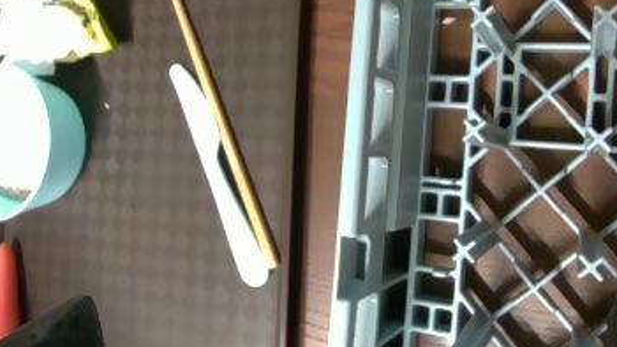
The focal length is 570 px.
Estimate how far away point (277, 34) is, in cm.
39.9
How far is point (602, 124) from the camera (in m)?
0.313
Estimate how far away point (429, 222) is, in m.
0.349
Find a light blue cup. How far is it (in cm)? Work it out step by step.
Pixel: (13, 120)
Opposite edges: (14, 67), (14, 215)
Apparent span = 215 - 67 = 148 px
Actual span ≈ 11.9 cm
Depth = focal length × actual span / apparent span = 570 × 11.9 / 148 = 45.8 cm
